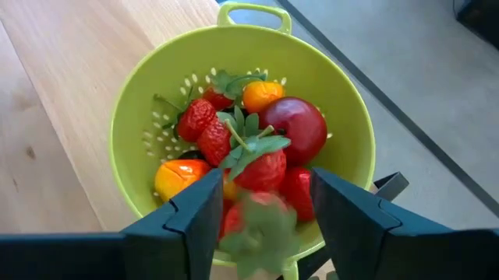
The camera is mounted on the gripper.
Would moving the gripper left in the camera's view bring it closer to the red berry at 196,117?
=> Yes.
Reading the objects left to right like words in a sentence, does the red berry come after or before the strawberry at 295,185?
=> Before.
